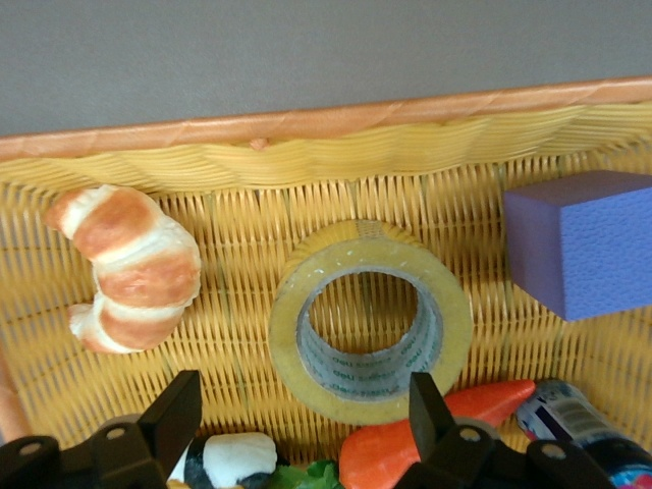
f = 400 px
distance from the block at pixel (585, 250) to the tape at pixel (286, 332) in mm? Just the number.
153
distance from the surface at (217, 328) to the surface at (605, 387) in mm? Just the number.
266
distance from the surface at (550, 99) to the surface at (204, 199) in mm? Just the number.
191
distance from the surface at (125, 401) to the surface at (179, 66) in mm? Just the number.
222
I want to know how far the block at pixel (585, 250) is from the camera. (in mm) Just the number.
187
What's the depth of the tape at pixel (286, 332) in this frame in mm? Just the number.
211
Can you tell how much farther the camera is from the surface at (605, 387) than from the surface at (179, 66) in mm? Just the number.
44
